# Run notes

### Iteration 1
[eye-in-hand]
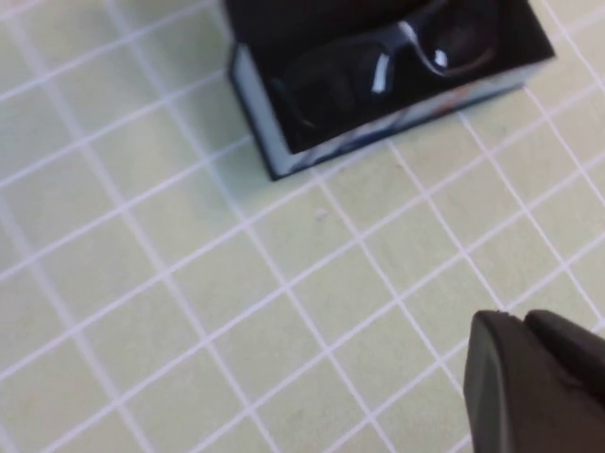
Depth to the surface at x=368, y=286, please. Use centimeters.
30.9 centimetres
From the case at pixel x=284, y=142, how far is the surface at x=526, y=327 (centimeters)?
19.4 centimetres

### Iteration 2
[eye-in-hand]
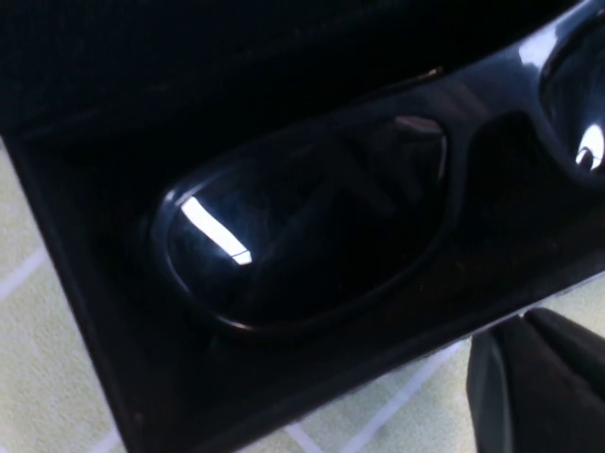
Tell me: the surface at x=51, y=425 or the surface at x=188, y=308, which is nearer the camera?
the surface at x=188, y=308
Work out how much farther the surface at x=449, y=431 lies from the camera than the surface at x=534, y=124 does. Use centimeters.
3.3 centimetres
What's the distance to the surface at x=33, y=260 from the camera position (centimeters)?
13.2 centimetres
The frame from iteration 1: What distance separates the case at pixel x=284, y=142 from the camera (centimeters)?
27.9 centimetres
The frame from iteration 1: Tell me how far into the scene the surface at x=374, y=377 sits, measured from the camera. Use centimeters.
29.9 centimetres
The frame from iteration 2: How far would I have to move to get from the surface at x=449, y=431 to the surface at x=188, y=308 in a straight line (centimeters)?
7.8 centimetres
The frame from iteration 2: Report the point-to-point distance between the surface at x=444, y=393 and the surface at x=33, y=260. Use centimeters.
10.2 centimetres
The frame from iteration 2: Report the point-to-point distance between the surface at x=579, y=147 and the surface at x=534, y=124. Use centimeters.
0.9 centimetres
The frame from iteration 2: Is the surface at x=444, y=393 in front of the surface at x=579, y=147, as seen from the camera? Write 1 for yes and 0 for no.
0
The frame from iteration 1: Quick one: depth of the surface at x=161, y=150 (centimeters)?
30.3 centimetres
